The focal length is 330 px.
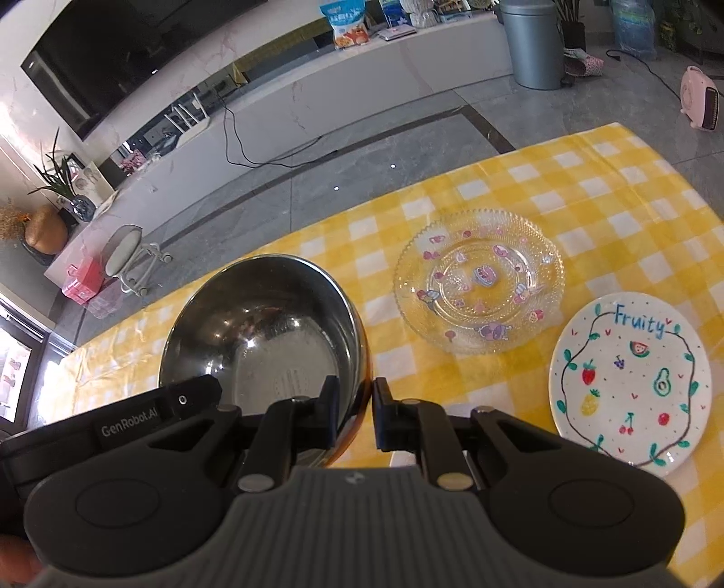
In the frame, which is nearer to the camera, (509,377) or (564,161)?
(509,377)

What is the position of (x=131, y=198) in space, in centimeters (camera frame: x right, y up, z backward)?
(-116.5, 55.0, -141.8)

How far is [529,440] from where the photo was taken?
7.1 cm

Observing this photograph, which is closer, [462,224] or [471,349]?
[471,349]

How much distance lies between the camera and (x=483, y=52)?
108.4cm

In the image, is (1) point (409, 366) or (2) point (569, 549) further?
(1) point (409, 366)

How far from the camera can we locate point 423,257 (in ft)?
1.012

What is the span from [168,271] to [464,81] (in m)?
1.543

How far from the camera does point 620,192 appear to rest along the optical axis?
26.0 centimetres

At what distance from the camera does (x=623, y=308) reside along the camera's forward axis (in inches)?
8.00

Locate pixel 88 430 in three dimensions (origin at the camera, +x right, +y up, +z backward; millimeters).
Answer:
(-93, -44, -84)

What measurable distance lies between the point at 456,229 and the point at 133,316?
0.505m

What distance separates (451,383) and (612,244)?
0.198 metres

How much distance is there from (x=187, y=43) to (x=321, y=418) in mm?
1681

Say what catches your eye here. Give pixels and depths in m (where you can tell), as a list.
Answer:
- clear glass plate (480, 281)
- steel bowl (263, 330): 0.185 m

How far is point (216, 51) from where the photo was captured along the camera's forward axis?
1148mm

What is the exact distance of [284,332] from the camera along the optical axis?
0.181 meters

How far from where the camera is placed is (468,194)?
33.8cm
